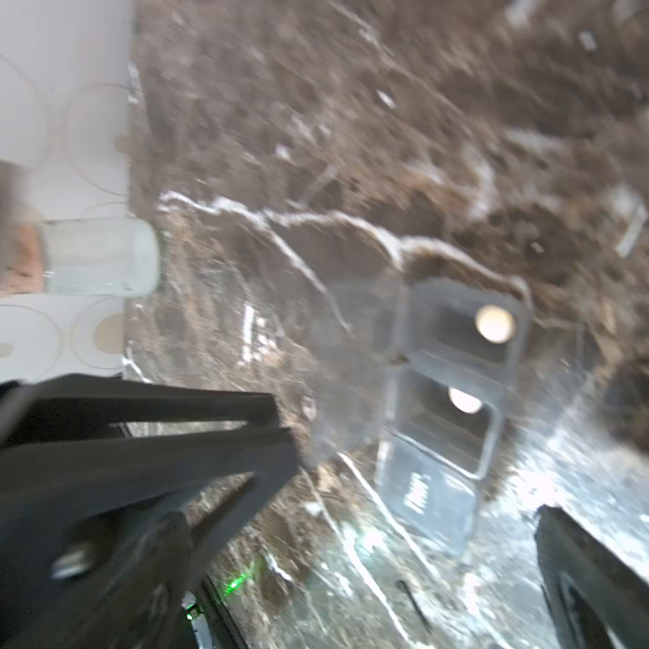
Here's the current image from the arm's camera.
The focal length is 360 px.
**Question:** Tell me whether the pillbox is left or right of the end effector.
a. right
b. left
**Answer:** a.

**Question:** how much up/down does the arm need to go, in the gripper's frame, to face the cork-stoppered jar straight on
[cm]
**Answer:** 0.5 centimetres up.

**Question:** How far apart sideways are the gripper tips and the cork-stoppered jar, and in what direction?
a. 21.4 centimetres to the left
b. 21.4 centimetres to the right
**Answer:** a.

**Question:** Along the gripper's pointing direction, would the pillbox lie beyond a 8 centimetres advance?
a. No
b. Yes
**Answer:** a.

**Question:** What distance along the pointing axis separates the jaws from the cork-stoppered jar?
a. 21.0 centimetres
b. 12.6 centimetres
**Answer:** a.

